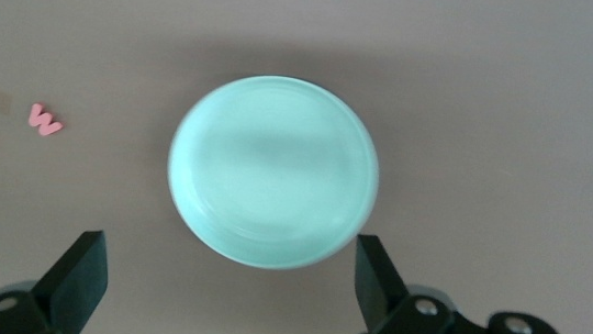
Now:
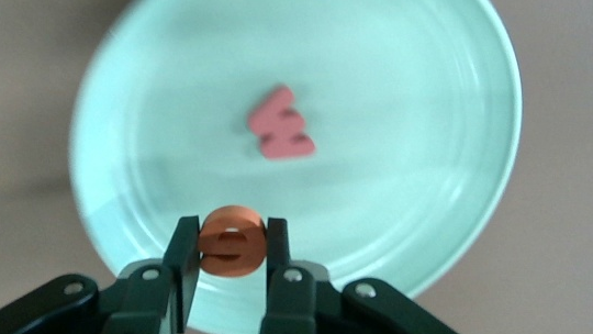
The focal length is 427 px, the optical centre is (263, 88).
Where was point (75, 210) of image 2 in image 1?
[163, 163]
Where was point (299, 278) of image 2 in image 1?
on the gripper
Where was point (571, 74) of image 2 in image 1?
[417, 175]
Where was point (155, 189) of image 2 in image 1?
[199, 164]
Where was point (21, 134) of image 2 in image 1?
[154, 122]
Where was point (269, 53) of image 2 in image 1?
[265, 120]
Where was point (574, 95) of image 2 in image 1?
[419, 187]
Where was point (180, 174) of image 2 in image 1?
[212, 161]
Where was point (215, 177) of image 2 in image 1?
[227, 168]
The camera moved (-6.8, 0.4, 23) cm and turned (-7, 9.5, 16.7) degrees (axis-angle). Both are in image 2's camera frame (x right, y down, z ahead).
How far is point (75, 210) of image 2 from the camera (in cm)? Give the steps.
Match in image 1: (163, 163)
Lens distortion: small
With the camera's turn undone = (163, 163) rotated by (7, -9.5, -16.7) degrees = (108, 150)
Disparity in y = 150 − 210 = -60 px
Pixels from centre = 150 − 88 = 62 px
Depth = (focal length × move down − pixels from centre × move ahead) / disparity = (427 × 0.4 − 62 × 23) / (-60) = (170.8 − 1426) / (-60) = -1255.2 / (-60) = 20.9 cm
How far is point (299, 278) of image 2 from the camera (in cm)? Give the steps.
Match in image 1: it moves with the camera, so can't triangulate
Depth ≈ 11.6 cm
